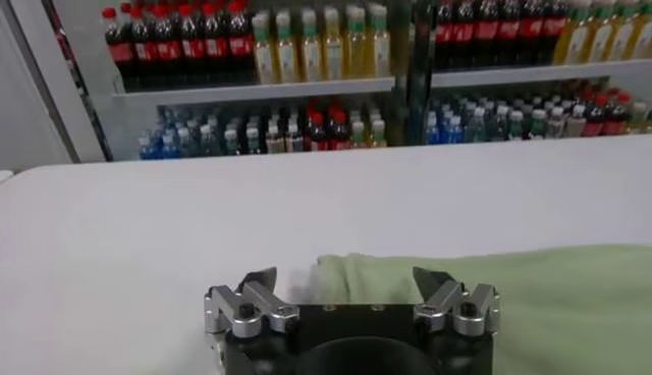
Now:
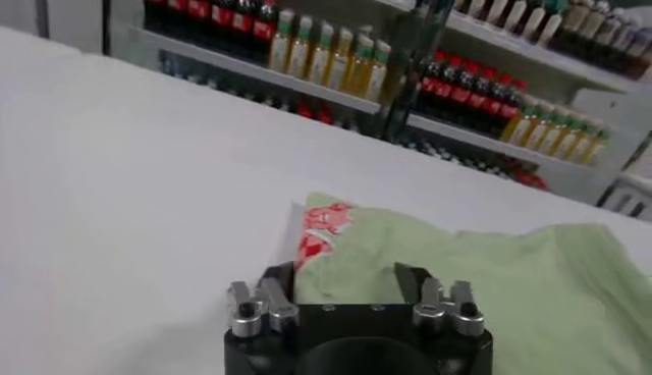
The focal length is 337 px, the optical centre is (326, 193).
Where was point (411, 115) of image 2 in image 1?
[434, 76]
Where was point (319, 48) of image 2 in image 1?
[306, 41]
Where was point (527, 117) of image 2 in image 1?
[582, 24]
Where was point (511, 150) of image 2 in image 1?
[570, 71]
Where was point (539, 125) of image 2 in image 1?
[601, 28]
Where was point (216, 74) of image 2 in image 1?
[216, 107]
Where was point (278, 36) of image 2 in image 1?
[259, 45]
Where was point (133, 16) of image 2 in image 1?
[113, 84]
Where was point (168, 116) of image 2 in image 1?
[104, 237]
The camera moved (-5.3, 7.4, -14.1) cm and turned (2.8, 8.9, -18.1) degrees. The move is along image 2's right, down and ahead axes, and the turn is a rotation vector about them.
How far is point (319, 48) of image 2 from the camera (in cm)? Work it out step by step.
Match in image 1: (306, 41)
Lens distortion: small
Without the rotation = (306, 41) rotated by (-2.8, -8.9, 18.1) degrees = (300, 52)
Parallax in x = 300 − 319 = -19 px
Pixels from centre = 300 − 326 = -26 px
Depth = (focal length × move right − pixels from centre × move ahead) ÷ parallax = (337 × (-5.3) − (-26) × (-14.1)) ÷ (-19) = (-1786.1 − 366.6) ÷ (-19) = -2152.7 ÷ (-19) = 113.3 cm
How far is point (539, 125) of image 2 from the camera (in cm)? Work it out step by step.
Match in image 1: (601, 28)
Lens distortion: small
Without the rotation = (601, 28) rotated by (-2.8, -8.9, 18.1) degrees = (549, 138)
Parallax in y = 138 − 125 = 13 px
Pixels from centre = 138 − 193 = -55 px
Depth = (focal length × move down − pixels from centre × move ahead) ÷ parallax = (337 × 7.4 − (-55) × (-14.1)) ÷ 13 = (2493.8 − 775.5) ÷ 13 = 1718.3 ÷ 13 = 132.2 cm
